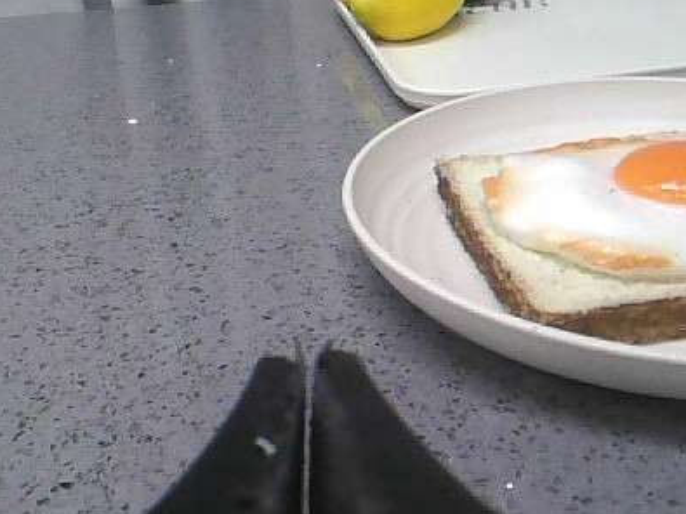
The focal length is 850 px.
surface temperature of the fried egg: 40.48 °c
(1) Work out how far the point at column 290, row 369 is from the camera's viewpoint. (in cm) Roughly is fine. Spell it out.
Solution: eleven centimetres
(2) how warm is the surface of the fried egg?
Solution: the fried egg's surface is at 40.48 °c.
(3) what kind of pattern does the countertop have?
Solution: dark speckles on grey
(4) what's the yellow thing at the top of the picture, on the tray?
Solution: a lemon, or something that looks like one
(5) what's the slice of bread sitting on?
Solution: a white plate
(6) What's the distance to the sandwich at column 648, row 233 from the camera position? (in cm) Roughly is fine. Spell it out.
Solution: twenty-five centimetres
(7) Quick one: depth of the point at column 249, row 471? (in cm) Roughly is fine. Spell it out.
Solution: nine centimetres
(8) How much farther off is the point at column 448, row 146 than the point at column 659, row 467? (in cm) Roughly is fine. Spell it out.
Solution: fourteen centimetres
